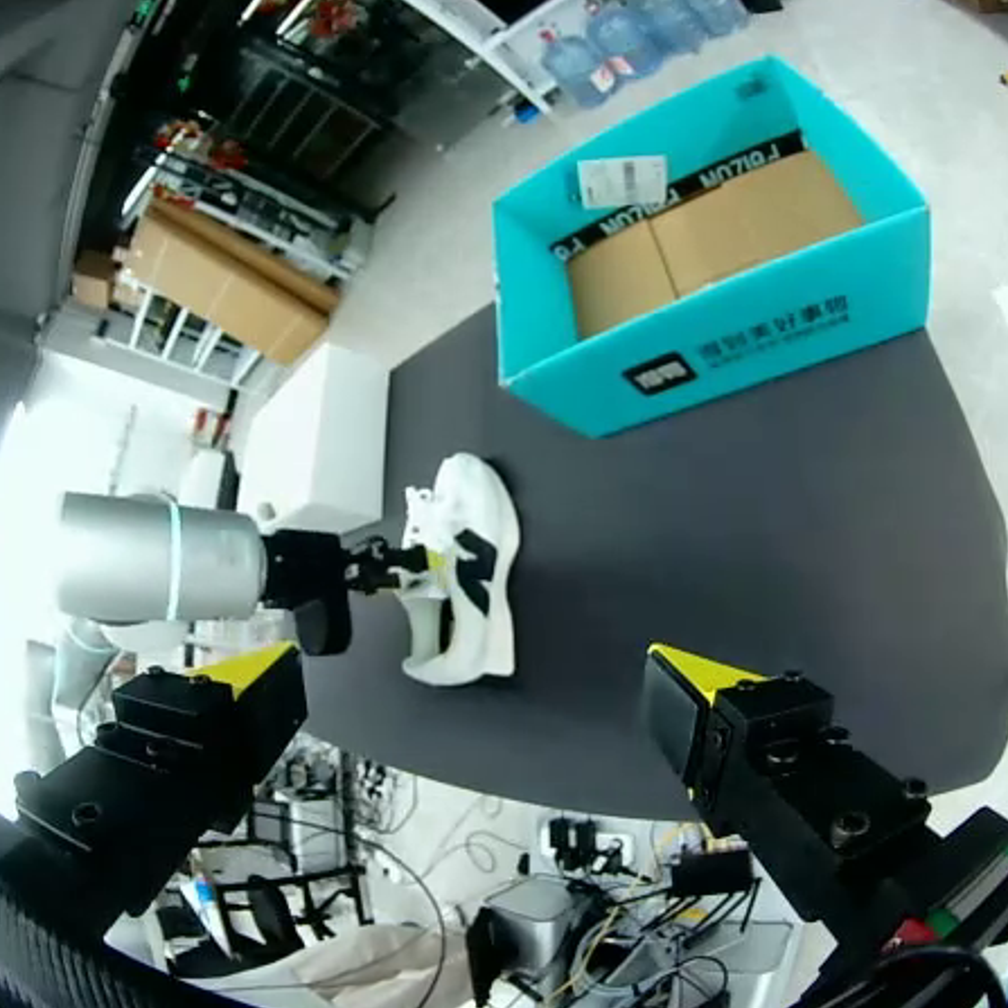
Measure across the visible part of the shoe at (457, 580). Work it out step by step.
Physical size ~ 27.6 cm
Opposite edges: (454, 685), (462, 455)
Apparent size = sqrt((462 - 454)**2 + (685 - 455)**2) = 230 px
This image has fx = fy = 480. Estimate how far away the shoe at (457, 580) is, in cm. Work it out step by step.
Depth = focal length * physical size / apparent size = 480 * 27.6 / 230 = 57.6 cm
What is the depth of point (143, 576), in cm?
28.4
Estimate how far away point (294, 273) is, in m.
3.190
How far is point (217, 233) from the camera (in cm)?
274.9
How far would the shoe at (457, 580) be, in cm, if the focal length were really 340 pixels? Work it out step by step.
Depth = focal length * physical size / apparent size = 340 * 27.6 / 230 = 40.8 cm
